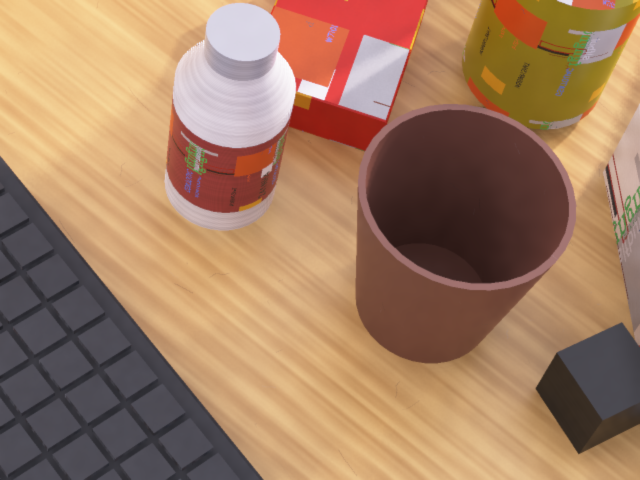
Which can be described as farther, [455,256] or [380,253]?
[455,256]

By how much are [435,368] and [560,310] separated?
0.225ft

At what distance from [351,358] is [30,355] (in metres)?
0.14

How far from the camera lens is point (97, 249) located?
667 mm

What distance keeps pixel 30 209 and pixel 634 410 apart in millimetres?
275

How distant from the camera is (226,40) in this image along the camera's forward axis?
23.56 inches

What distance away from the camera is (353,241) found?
68.8cm

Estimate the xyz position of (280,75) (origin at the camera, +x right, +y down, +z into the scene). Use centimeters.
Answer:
(-1.6, -6.8, 62.0)

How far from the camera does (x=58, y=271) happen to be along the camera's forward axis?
639mm

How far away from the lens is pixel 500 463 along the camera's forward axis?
64.0 centimetres

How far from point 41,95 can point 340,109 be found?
14.2 centimetres

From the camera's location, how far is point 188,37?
738 millimetres

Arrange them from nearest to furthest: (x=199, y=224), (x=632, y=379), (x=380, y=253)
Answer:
(x=380, y=253), (x=632, y=379), (x=199, y=224)

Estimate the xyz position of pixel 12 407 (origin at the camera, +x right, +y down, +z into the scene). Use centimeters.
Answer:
(-12.5, 6.8, 60.6)

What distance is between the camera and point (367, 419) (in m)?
0.64

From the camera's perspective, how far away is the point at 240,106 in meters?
0.61

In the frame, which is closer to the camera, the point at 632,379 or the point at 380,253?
the point at 380,253

